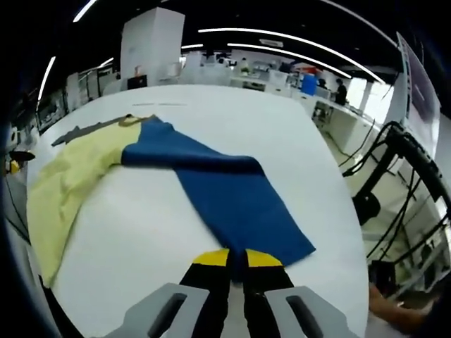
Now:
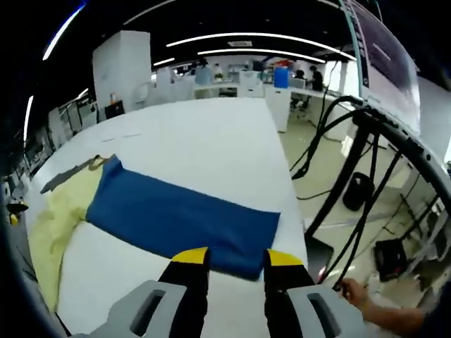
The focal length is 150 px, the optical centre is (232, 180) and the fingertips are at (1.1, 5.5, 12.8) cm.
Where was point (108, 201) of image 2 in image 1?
[151, 155]
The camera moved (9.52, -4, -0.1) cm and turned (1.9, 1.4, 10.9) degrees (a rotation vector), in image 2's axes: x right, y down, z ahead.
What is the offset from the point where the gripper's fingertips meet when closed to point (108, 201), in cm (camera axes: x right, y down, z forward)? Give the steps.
Match in image 1: (151, 155)
Lens distortion: too large to triangulate
Depth ~ 19.5 cm
Right of the camera ~ -21.7 cm
Down from the camera ~ 3.7 cm
From the fingertips = (right, down, depth) - fingertips = (-21.7, 3.7, 19.5) - (1.1, 5.5, 12.8) = (-22.8, -1.8, 6.7) cm
Would the fingertips close on that exact spot? no
